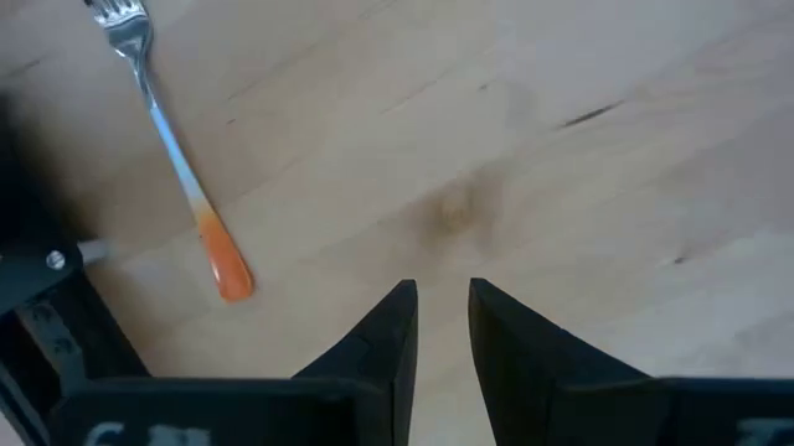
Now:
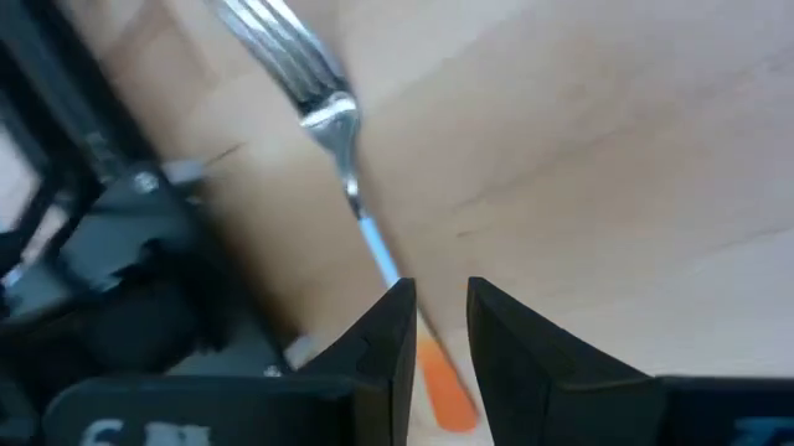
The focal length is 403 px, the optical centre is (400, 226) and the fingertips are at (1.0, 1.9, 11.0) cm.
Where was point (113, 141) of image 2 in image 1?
out of view
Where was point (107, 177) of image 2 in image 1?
out of view
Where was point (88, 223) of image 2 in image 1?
out of view
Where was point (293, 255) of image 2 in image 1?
[89, 159]
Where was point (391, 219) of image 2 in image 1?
[178, 114]
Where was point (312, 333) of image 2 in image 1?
[109, 237]
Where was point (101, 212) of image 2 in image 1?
out of view
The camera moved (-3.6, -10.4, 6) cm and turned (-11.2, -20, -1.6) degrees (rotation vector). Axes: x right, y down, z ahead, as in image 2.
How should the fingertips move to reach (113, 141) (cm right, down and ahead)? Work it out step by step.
Match in image 1: out of view, so can't triangulate
Estimated depth ≈ 18.3 cm
Right of the camera ≈ -13.2 cm
Down from the camera ≈ -3.9 cm
Offset = (right, down, depth) - fingertips = (-13.2, -3.9, 18.3) - (1.0, 1.9, 11.0) = (-14.2, -5.8, 7.3) cm
Would closing now pinch that exact spot? no
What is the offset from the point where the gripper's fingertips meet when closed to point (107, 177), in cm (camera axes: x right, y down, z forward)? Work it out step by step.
Match in image 1: out of view, so can't triangulate
Estimated depth ≈ 18.8 cm
Right of the camera ≈ -13.9 cm
Down from the camera ≈ -2.3 cm
Offset = (right, down, depth) - fingertips = (-13.9, -2.3, 18.8) - (1.0, 1.9, 11.0) = (-14.9, -4.2, 7.8) cm
Would closing now pinch that exact spot? no
